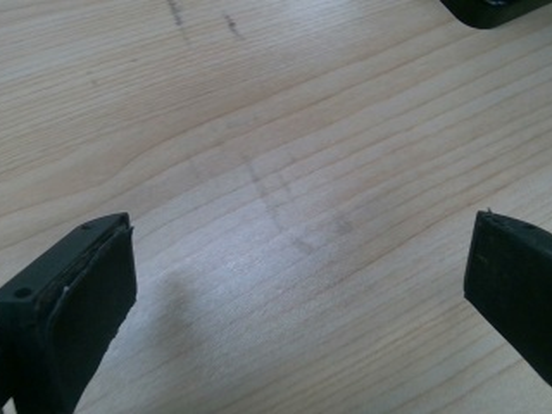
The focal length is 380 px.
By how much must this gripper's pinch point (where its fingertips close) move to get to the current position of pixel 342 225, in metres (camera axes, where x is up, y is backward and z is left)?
(0.001, -0.018, -0.019)

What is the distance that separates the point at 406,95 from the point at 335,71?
0.099 ft

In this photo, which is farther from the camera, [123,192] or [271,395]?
[123,192]

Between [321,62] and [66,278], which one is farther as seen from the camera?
[321,62]

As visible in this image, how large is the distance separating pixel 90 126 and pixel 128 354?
3.36 inches

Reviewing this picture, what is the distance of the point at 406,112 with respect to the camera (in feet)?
0.495

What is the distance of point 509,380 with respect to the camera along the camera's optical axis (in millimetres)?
117

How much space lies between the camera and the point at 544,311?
7.4 centimetres

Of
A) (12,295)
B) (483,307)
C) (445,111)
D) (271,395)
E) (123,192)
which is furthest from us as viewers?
(445,111)

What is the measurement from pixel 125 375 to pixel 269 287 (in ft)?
0.169

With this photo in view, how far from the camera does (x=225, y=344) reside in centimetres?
11.6

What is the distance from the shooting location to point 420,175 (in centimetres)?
14.1

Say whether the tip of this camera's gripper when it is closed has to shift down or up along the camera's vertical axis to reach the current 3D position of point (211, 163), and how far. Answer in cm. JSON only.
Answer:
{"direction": "up", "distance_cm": 2.4}

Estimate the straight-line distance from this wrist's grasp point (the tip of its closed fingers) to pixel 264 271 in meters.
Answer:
0.019

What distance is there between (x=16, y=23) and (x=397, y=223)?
0.180 meters

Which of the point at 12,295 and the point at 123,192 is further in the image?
the point at 123,192

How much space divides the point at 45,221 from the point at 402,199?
12.7 cm

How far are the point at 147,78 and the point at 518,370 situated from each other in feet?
0.547

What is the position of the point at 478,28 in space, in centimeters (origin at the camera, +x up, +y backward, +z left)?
(7.9, -16.9, -9.0)

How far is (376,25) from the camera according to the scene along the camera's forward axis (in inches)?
6.58

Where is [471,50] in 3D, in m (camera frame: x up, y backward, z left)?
(0.067, -0.165, -0.084)

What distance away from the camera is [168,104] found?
0.146 meters

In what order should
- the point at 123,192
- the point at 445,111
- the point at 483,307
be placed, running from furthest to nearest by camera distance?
the point at 445,111
the point at 123,192
the point at 483,307

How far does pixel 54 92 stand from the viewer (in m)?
0.146

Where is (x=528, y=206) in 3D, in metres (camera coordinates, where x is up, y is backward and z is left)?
(0.000, -0.139, -0.091)

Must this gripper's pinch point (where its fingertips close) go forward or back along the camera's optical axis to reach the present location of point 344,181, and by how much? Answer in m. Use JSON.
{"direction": "forward", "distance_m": 0.024}

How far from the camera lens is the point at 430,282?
0.415 ft
